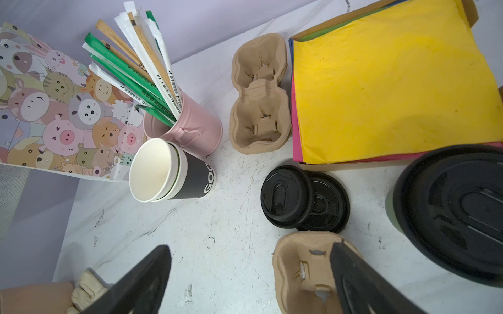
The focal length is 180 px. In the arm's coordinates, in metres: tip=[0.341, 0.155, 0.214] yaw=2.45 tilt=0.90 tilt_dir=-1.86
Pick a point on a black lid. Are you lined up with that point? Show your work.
Black lid: pixel (287, 193)
Going straight down, the gripper lands at: (302, 235)
Gap right in the picture ≈ -0.019 m
Gap up in the picture ≈ 0.051 m
Picture right, in the arm's axes = (cos(yaw), sin(yaw)) = (cos(2.45), sin(2.45)) = (-0.770, 0.638)
Picture up, in the arm's axes = (-sin(yaw), cos(yaw)) = (-0.638, -0.770)
Move = gap right × picture right + gap up × picture up = -0.019 × (-0.770, 0.638) + 0.051 × (-0.638, -0.770) = (-0.018, -0.051) m
Target = tip + move = (0.341, 0.155) + (-0.018, -0.051) = (0.323, 0.104) m
Length of the move = √((-0.018)² + (-0.051)²) = 0.054 m
Lined up (within 0.02 m)? 0.054 ≥ 0.02, so no
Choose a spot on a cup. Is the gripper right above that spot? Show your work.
Cup: pixel (191, 177)
Going straight down, the gripper lands at: (302, 235)
Gap right in the picture ≈ -0.158 m
Gap up in the picture ≈ 0.076 m
Picture right, in the arm's axes = (cos(yaw), sin(yaw)) = (cos(2.45), sin(2.45)) = (-0.770, 0.638)
Picture up, in the arm's axes = (-sin(yaw), cos(yaw)) = (-0.638, -0.770)
Move = gap right × picture right + gap up × picture up = -0.158 × (-0.770, 0.638) + 0.076 × (-0.638, -0.770) = (0.073, -0.159) m
Target = tip + move = (0.341, 0.155) + (0.073, -0.159) = (0.414, -0.004) m
Length of the move = √(0.073² + (-0.159)²) = 0.175 m
Lined up (within 0.02 m)? 0.175 ≥ 0.02, so no
